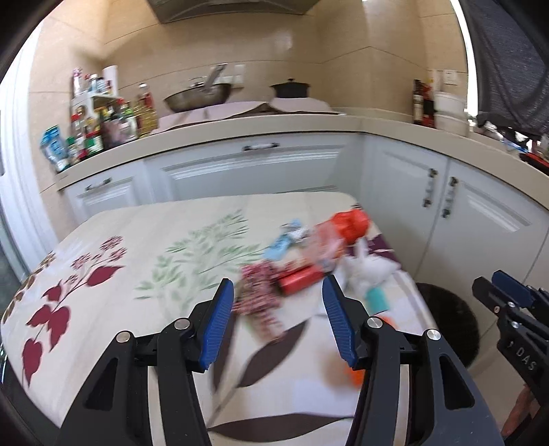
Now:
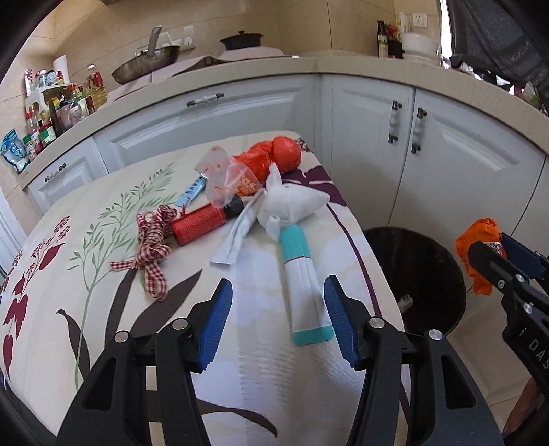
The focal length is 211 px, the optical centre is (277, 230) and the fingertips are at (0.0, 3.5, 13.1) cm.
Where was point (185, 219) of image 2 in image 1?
[290, 276]
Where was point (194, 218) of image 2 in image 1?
[297, 276]
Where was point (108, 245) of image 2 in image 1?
[192, 285]
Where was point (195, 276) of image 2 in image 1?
[302, 324]
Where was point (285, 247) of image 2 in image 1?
[373, 304]
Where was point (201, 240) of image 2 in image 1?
[300, 293]
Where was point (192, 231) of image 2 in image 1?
[295, 286]
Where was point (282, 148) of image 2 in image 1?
[358, 221]
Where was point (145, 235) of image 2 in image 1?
[251, 286]
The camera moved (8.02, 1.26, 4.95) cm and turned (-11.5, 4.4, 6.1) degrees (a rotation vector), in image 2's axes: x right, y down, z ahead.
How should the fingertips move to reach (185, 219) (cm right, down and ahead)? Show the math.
Match in image 1: (290, 276)
Lens distortion: too large to triangulate
Depth by eye ~ 17.0 cm
Right of the camera ~ -7.9 cm
Down from the camera ~ -1.0 cm
From the fingertips = (right, down, depth) - fingertips = (-7.9, -1.0, 17.0) - (0.0, 3.5, 13.1) = (-7.9, -4.5, 3.9) cm
Between the fingers? no
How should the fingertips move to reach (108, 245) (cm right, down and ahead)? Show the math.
Match in image 1: (192, 285)
Lens distortion: too large to triangulate
Depth by eye ~ 18.9 cm
Right of the camera ~ -19.9 cm
Down from the camera ~ 1.8 cm
From the fingertips = (right, down, depth) - fingertips = (-19.9, 1.8, 18.9) - (0.0, 3.5, 13.1) = (-19.9, -1.7, 5.8) cm
Between the fingers? no
